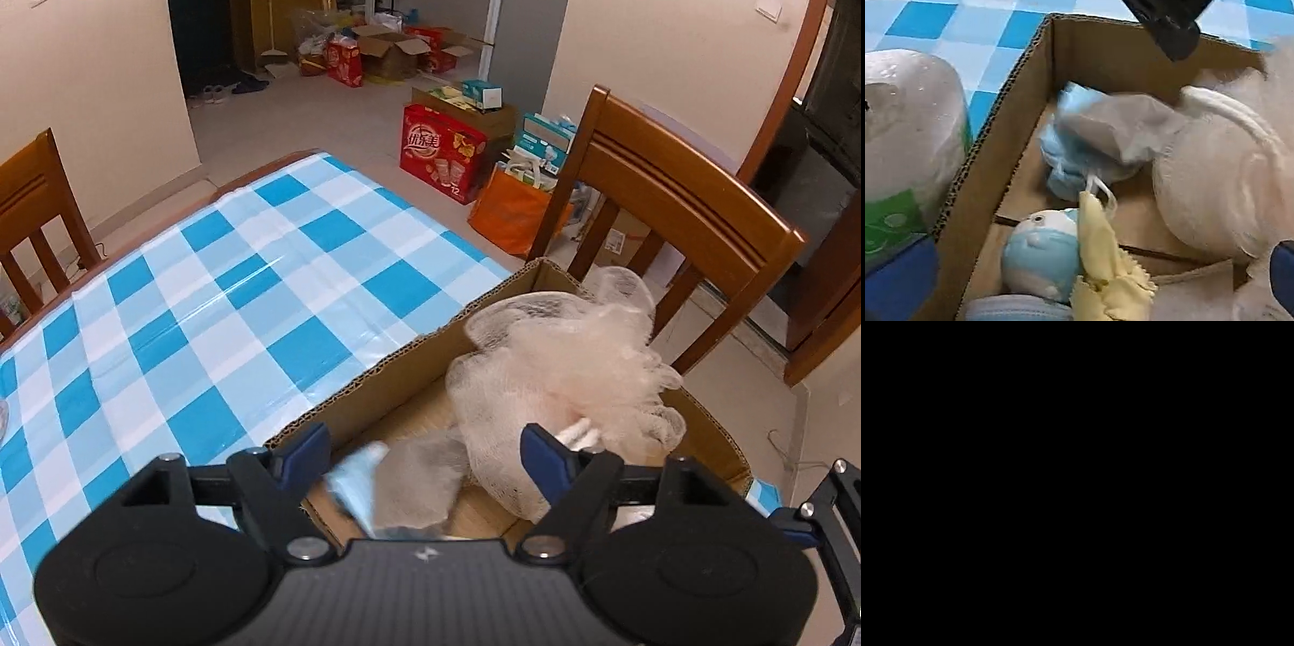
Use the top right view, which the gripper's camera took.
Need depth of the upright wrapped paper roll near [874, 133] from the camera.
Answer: ~9.1 inches
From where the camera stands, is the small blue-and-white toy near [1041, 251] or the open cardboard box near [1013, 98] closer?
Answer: the small blue-and-white toy
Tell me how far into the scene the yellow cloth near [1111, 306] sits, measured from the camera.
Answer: ~8.5 inches
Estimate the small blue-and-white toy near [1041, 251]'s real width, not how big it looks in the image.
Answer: ~1.5 inches
